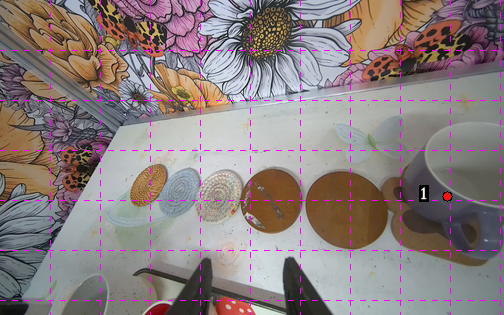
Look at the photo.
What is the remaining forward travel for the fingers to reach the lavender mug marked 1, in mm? 81 millimetres
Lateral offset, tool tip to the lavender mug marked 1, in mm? right 201 millimetres
